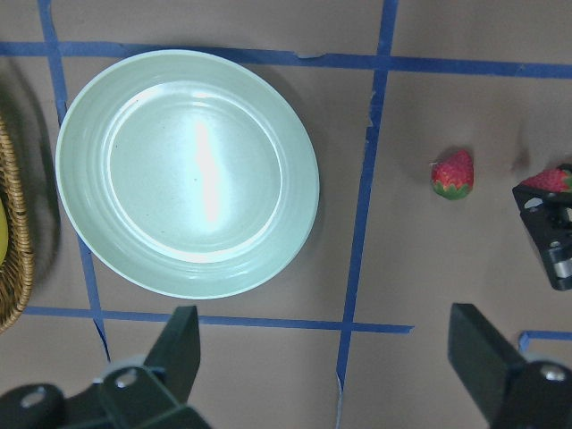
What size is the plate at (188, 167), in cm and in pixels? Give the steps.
Real span ~ 19.2 cm
Edge pixels: (56, 174), (317, 174)
Span in pixels = 317 - 56 = 261 px
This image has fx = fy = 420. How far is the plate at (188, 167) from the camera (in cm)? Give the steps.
Distance from the camera = focal length * real span / span in pixels = 420 * 19.2 / 261 = 30.9 cm
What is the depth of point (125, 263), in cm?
34.7
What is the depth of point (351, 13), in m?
0.286
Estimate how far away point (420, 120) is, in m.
0.315
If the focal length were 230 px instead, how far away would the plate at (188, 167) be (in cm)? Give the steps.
Distance from the camera = focal length * real span / span in pixels = 230 * 19.2 / 261 = 16.9 cm
